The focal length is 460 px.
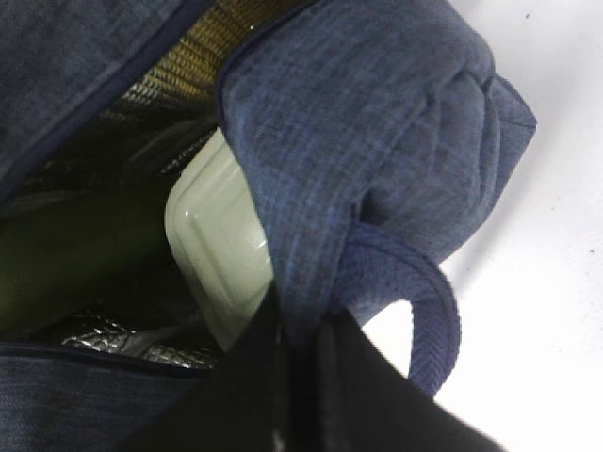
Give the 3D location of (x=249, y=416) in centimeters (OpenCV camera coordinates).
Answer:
(-0.8, 2.9, 6.5)

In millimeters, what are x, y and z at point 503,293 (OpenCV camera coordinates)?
(113, 48, 264)

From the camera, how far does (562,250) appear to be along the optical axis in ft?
0.844

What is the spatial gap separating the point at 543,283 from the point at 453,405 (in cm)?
8.6

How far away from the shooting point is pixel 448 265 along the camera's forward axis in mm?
273

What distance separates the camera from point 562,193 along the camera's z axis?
0.850 ft

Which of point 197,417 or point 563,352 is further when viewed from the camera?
point 563,352

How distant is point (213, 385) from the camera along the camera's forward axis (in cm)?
7.4

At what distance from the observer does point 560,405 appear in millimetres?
252

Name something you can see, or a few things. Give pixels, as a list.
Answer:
- bag (358, 122)
- lunch box (221, 254)

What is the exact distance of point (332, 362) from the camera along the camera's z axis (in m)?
0.080

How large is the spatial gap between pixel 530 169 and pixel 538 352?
102 millimetres

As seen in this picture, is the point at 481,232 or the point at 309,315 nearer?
the point at 309,315

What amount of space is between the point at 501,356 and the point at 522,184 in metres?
0.098

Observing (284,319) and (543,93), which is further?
(543,93)

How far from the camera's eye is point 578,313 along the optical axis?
253 mm

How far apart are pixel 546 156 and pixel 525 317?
0.091 metres

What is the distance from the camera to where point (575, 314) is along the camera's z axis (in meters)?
0.253
